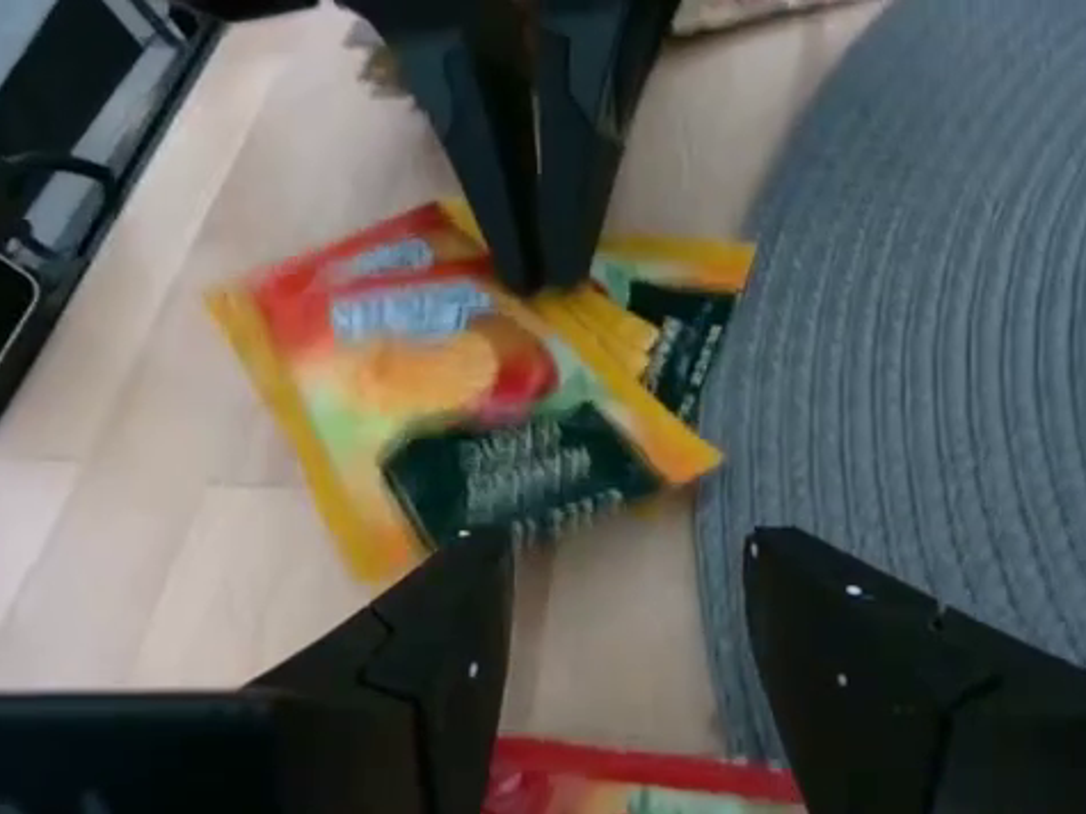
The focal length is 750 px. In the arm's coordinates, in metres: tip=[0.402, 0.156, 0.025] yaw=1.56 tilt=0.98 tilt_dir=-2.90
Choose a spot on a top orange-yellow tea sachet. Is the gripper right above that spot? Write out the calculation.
Top orange-yellow tea sachet: at (474, 435)
Spot straight below the gripper: (671, 598)
Error right in the picture ≈ -0.032 m
Error up in the picture ≈ 0.031 m
Picture right, in the arm's axes = (cos(yaw), sin(yaw)) = (cos(1.56), sin(1.56)) = (0.011, 1.000)
Picture up, in the arm's axes = (-sin(yaw), cos(yaw)) = (-1.000, 0.011)
Move = error right × picture right + error up × picture up = -0.032 × (0.011, 1.000) + 0.031 × (-1.000, 0.011) = (-0.031, -0.032) m
Target = tip + move = (0.402, 0.156) + (-0.031, -0.032) = (0.371, 0.124) m
Distance to move = √((-0.031)² + (-0.032)²) = 0.045 m
Lined up (within 0.02 m)? 0.045 ≥ 0.02, so no
